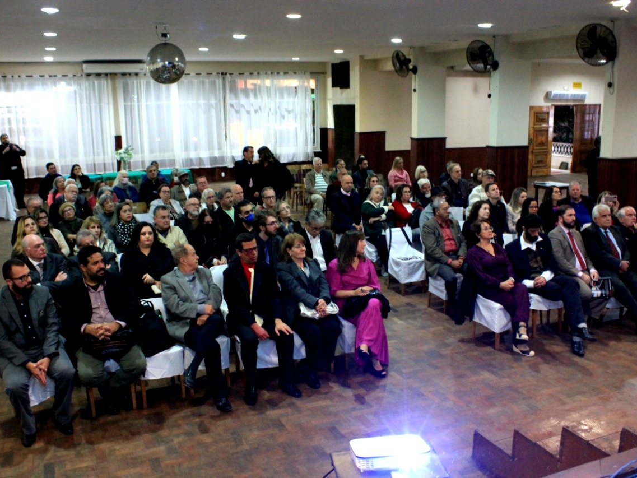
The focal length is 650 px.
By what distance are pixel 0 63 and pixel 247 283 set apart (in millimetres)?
12552

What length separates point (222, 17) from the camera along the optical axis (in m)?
7.57

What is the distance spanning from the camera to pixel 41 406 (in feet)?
15.2

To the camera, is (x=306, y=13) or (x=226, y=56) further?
(x=226, y=56)

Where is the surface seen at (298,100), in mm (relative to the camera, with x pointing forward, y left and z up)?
(17499, 525, 3706)

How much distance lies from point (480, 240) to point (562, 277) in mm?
780

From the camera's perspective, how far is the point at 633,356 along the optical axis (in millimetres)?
5367

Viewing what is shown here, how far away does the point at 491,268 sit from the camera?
558cm

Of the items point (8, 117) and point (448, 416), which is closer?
point (448, 416)

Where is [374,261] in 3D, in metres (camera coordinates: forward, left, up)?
(7.72, -0.66, -0.26)

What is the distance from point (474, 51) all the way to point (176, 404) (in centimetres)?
840

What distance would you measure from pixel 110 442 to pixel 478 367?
280 centimetres

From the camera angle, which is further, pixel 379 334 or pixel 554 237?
pixel 554 237

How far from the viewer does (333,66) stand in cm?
1584

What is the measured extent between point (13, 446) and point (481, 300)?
3.70 meters

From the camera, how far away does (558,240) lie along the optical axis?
19.3 feet

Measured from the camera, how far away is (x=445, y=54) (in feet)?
41.6

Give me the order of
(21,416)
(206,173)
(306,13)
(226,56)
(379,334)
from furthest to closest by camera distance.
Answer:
1. (206,173)
2. (226,56)
3. (306,13)
4. (379,334)
5. (21,416)

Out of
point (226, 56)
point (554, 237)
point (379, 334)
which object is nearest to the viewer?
point (379, 334)

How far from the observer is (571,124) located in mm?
17978

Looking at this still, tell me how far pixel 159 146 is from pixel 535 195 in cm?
904

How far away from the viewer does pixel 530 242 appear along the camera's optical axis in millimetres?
5866

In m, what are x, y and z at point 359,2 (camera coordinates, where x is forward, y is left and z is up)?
(6.55, -0.41, 2.37)
